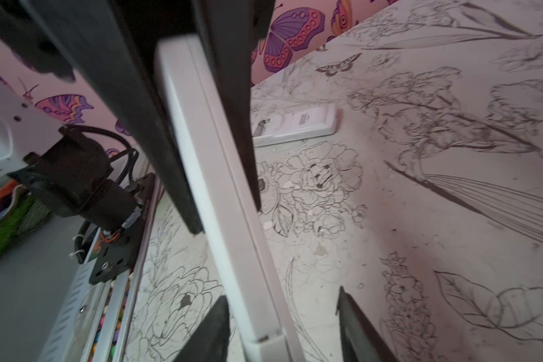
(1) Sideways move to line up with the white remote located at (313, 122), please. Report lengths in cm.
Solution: 4.8 cm to the right
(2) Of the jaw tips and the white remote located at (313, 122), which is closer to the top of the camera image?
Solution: the white remote located at (313, 122)
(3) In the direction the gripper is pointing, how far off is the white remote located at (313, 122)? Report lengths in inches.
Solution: 10.2 in
